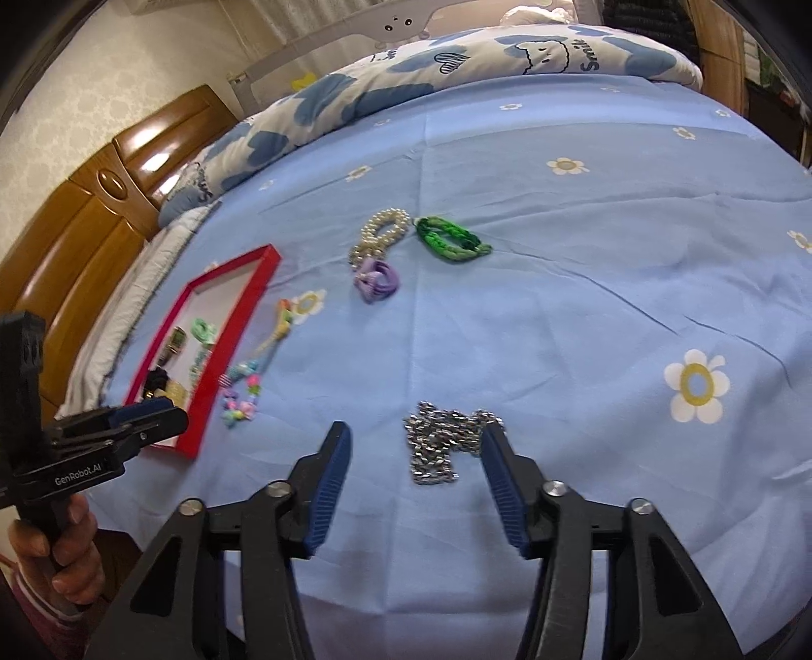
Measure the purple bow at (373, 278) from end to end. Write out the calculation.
True size ≈ 3.6 cm
Endpoints: (358, 289), (391, 267)
Size in pixels = sqrt((391 - 358)^2 + (289 - 267)^2) = 40 px
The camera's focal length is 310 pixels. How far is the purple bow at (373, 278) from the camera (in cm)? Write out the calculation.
Distance = focal length * true size / size in pixels = 310 * 3.6 / 40 = 27.9 cm
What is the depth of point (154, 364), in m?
0.351
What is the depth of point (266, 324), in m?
0.304
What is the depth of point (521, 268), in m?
0.229
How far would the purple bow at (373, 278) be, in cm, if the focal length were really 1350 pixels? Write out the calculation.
Distance = focal length * true size / size in pixels = 1350 * 3.6 / 40 = 121.5 cm
